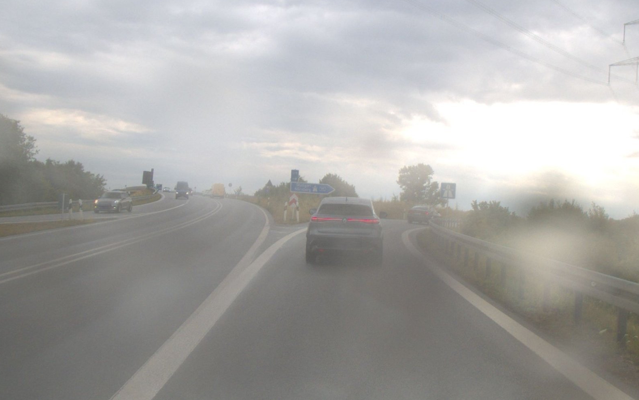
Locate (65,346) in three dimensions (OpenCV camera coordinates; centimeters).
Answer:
(-251, 138, 655)

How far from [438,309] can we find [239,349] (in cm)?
357

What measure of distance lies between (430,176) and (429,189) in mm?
702

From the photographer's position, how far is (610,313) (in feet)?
31.3

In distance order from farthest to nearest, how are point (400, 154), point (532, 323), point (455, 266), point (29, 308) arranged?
point (400, 154) > point (455, 266) > point (29, 308) > point (532, 323)

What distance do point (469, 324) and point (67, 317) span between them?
4.82 metres

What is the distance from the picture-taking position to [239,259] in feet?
50.0

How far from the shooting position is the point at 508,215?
3736 centimetres

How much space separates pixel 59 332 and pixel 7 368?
4.42ft

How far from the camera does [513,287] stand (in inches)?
469

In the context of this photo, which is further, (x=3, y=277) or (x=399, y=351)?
(x=3, y=277)

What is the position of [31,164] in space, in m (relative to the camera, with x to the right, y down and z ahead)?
(-25.49, -2.98, 58.78)

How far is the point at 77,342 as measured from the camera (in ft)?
21.7

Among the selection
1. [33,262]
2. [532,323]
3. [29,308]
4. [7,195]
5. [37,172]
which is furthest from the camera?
[37,172]

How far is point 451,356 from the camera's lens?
20.8ft

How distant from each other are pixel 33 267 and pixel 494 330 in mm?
9398

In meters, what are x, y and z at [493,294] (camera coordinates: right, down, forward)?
(2.96, 1.53, 11.05)

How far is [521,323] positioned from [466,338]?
1364 millimetres

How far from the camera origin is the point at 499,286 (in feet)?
39.6

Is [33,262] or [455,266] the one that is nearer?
[33,262]

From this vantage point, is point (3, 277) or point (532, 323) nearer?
point (532, 323)

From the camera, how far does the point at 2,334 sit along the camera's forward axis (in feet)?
23.5

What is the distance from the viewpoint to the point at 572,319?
8.61 m
